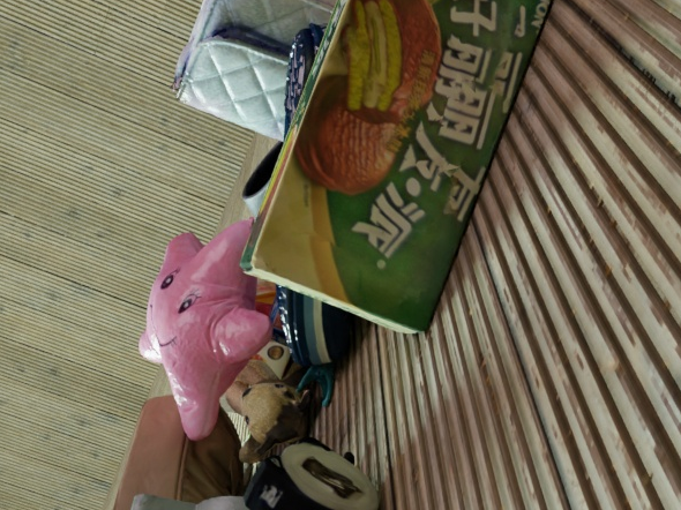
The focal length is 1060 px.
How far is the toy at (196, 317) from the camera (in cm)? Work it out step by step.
Edge pixels: (175, 236), (210, 433)
Real size parallel to the image plane ~ 16.8 cm
Size in the image = sqrt((210 - 175)**2 + (433 - 236)**2) = 200 px
Depth = focal length * real size / size in the image = 1060 * 16.8 / 200 = 89.0 cm
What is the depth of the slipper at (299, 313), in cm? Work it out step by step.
Edge pixels: (294, 38), (331, 368)
Real size parallel to the image plane ~ 23.7 cm
Size in the image = sqrt((331 - 294)**2 + (368 - 38)**2) = 332 px
Depth = focal length * real size / size in the image = 1060 * 23.7 / 332 = 75.7 cm
